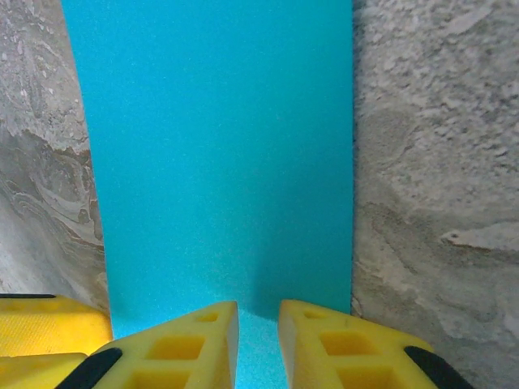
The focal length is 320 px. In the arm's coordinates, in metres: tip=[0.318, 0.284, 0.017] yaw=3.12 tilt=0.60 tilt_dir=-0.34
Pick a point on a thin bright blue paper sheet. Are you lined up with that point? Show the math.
Thin bright blue paper sheet: pixel (219, 100)
Where the gripper would land if it went straight down: (267, 311)
Gap right in the image ≈ -0.012 m
Gap up in the image ≈ 0.061 m
Image right, in the arm's axes = (cos(yaw), sin(yaw)) = (cos(3.12), sin(3.12)) = (-1.000, 0.022)
Image up, in the arm's axes = (-sin(yaw), cos(yaw)) = (-0.022, -1.000)
Move = gap right · image right + gap up · image up = -0.012 · (-1.000, 0.022) + 0.061 · (-0.022, -1.000) = (0.011, -0.061) m
New position = tip + move = (0.318, 0.284) + (0.011, -0.061) = (0.329, 0.223) m
Distance to move = √(0.011² + (-0.061)²) = 0.062 m
Lined up (within 0.02 m)? 0.062 ≥ 0.02, so no
